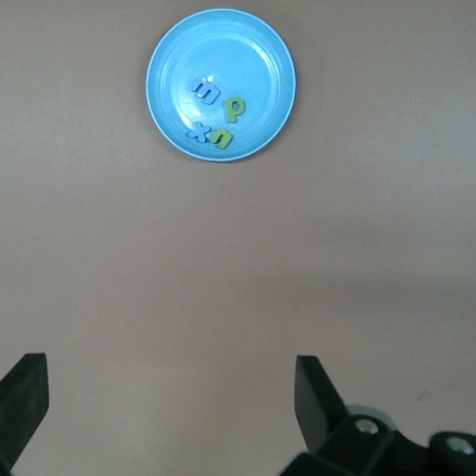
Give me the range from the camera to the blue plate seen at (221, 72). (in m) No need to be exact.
0.57 m
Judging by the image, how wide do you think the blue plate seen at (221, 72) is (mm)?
199 mm
